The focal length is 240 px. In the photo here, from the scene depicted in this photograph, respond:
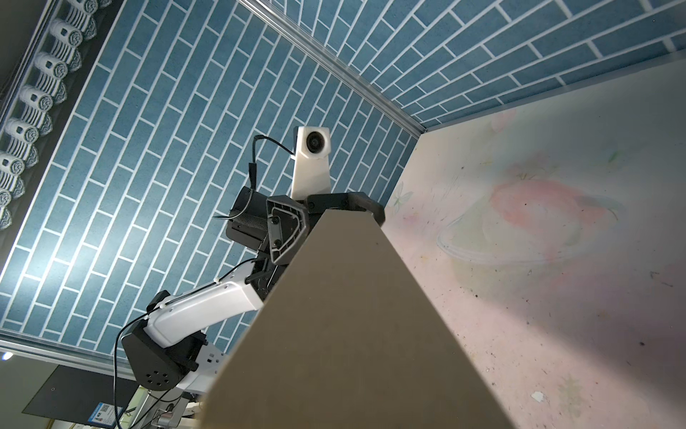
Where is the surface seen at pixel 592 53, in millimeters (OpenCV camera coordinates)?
(363, -240, 361)

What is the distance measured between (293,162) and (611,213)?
69.1 centimetres

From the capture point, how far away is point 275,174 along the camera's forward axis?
0.743 metres

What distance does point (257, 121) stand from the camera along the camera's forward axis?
0.705m

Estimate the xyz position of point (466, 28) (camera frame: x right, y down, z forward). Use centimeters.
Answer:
(20.7, -32.4, 42.6)

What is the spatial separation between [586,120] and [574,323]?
10.80 inches

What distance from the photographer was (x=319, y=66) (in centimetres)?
72.8

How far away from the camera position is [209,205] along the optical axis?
70.5cm

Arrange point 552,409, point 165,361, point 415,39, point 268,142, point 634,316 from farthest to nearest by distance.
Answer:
point 268,142, point 415,39, point 165,361, point 552,409, point 634,316

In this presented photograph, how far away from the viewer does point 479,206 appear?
1.494ft

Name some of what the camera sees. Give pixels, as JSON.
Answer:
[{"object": "box", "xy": [353, 315]}]

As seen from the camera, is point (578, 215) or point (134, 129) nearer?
point (578, 215)

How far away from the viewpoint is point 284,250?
0.768 ft

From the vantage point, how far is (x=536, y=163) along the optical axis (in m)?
0.391

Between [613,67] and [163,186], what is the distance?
37.87 inches

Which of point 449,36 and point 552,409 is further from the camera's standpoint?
point 449,36

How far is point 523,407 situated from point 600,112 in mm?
380

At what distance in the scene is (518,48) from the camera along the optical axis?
0.411 metres
